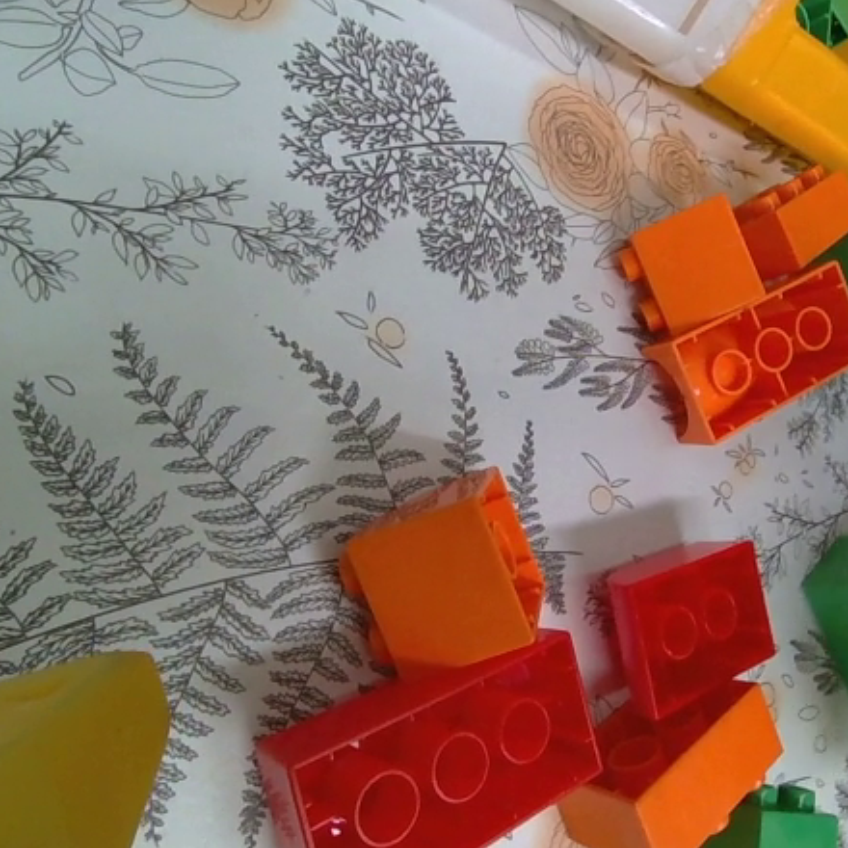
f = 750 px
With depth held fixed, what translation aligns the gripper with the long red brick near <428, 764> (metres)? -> left: 0.019 / down: 0.050
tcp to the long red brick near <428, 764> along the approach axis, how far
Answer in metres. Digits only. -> 0.028
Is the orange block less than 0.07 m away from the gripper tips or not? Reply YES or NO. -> YES.
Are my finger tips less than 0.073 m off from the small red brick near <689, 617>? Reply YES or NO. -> NO.
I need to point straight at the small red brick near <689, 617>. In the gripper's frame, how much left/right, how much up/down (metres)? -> right: 0.040 / down: 0.057
